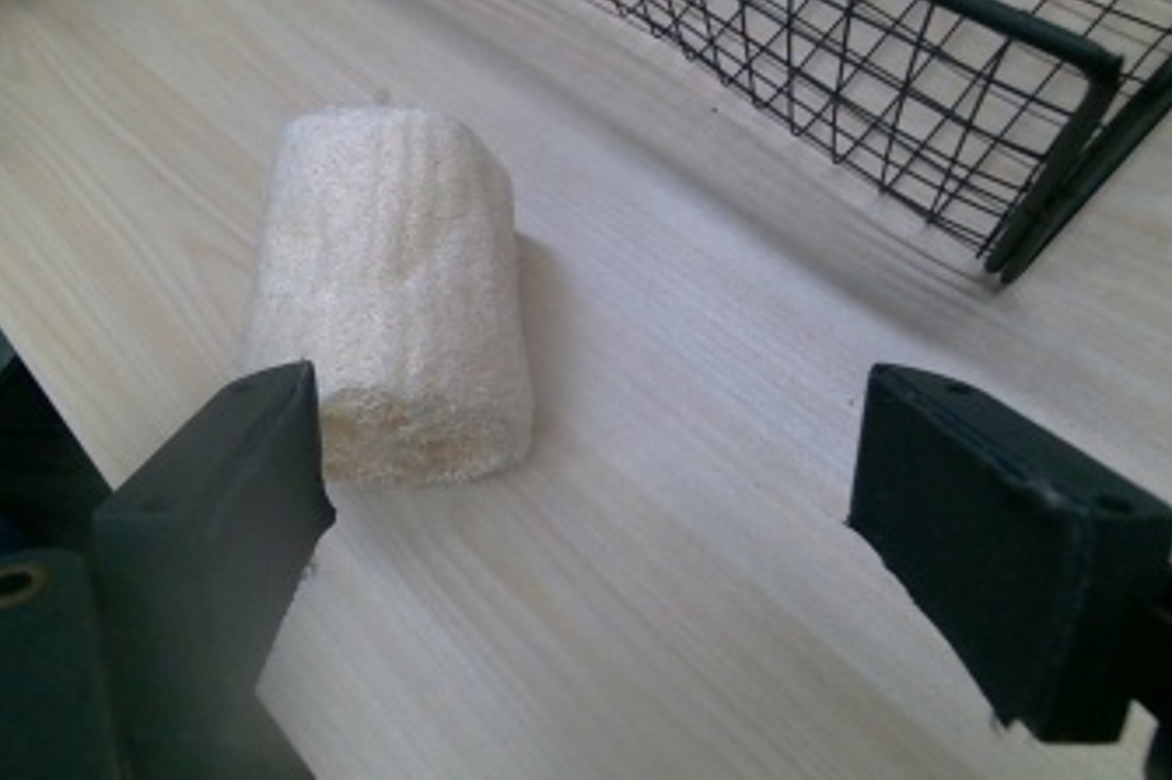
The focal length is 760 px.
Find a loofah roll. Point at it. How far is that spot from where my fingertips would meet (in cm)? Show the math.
Where the fingertips would meet: pixel (580, 403), depth ≈ 11.2 cm
Loofah roll: pixel (400, 292), depth ≈ 15.6 cm
Forward = object depth - fingertip depth = 15.6 - 11.2 = 4.4 cm
Right of the fingertips ≈ -3.3 cm
Down from the fingertips ≈ -2.0 cm
Straight-line distance = sqrt(forward^2 + right^2 + down^2) = sqrt(4.4^2 + (-3.3)^2 + (-2.0)^2) = 5.9 cm
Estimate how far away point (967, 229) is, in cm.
17.6
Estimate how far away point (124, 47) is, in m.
0.30
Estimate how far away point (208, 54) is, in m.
0.28
